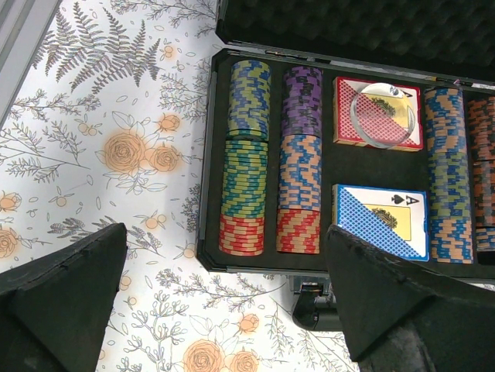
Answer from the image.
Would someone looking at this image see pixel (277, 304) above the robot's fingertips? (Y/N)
N
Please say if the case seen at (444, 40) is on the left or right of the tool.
right
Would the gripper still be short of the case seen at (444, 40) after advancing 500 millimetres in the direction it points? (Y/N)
N
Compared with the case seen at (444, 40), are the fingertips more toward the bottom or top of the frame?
bottom
